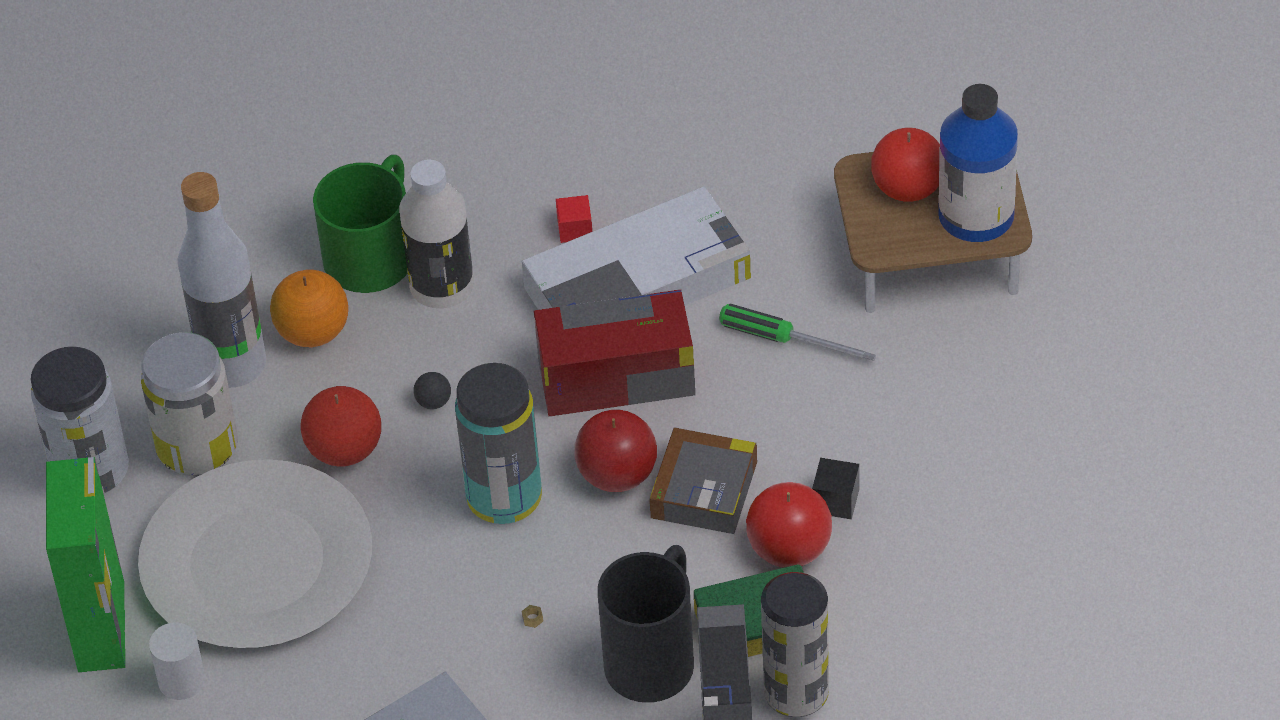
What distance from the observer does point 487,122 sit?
372.7cm

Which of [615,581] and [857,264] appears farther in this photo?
[857,264]

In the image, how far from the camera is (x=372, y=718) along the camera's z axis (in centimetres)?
329.8

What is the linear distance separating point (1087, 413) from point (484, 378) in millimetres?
531

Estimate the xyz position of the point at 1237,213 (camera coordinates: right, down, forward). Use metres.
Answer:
(0.532, -0.131, 3.618)

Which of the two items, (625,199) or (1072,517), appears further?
(625,199)

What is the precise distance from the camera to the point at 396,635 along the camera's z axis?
3363 millimetres

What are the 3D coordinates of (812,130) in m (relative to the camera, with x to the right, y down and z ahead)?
(0.157, -0.209, 3.704)

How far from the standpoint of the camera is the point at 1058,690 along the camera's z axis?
3.30m

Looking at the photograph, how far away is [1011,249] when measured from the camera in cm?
351.0

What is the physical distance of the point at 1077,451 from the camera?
11.336 feet

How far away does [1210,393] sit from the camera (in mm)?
3489

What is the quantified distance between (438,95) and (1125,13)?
64.4 centimetres

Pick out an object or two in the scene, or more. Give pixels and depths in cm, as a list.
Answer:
- jar (188, 403): 340.3 cm
- ball (432, 390): 349.1 cm

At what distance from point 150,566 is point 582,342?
0.41m

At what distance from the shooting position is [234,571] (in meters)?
3.41

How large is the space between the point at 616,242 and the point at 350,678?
48.7cm
